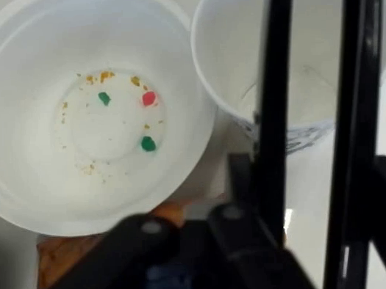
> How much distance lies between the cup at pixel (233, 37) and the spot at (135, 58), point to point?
9.8 centimetres.
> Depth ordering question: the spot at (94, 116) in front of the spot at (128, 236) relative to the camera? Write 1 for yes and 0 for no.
0
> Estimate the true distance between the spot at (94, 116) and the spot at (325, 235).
16.6 centimetres.
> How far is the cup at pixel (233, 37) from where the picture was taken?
28.1 centimetres.
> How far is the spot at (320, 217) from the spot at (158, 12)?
15.6 centimetres.
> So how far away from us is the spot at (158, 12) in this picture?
32.0 centimetres.
